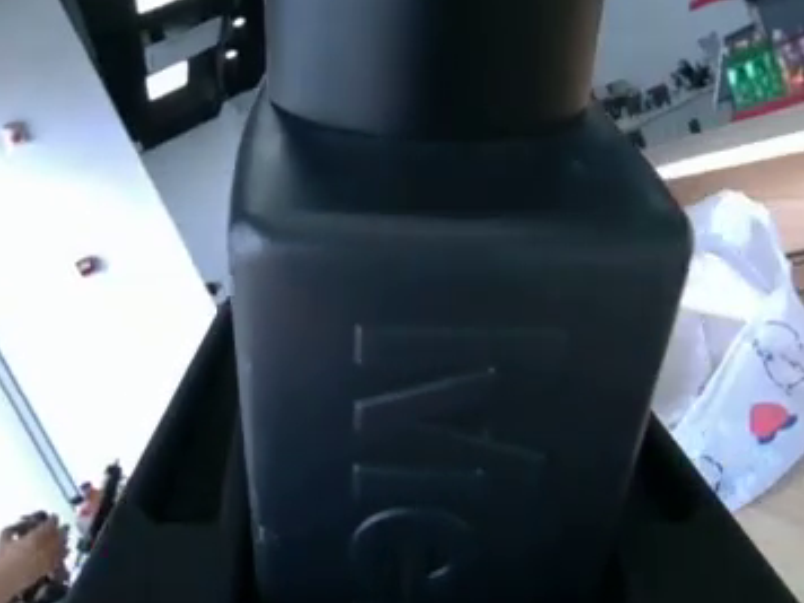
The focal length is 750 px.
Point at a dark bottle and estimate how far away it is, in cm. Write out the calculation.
Pixel: (461, 229)
Opposite edges: (233, 299), (676, 299)
Span in the image = 676 - 233 = 443 px
Physical span ≈ 3.4 cm
Depth = focal length · physical span / span in the image = 750 · 3.4 / 443 = 5.8 cm
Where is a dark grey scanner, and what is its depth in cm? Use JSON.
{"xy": [421, 543], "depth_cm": 6.9}
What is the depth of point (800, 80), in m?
2.187
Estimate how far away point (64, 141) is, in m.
3.278
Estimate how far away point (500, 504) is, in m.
0.067
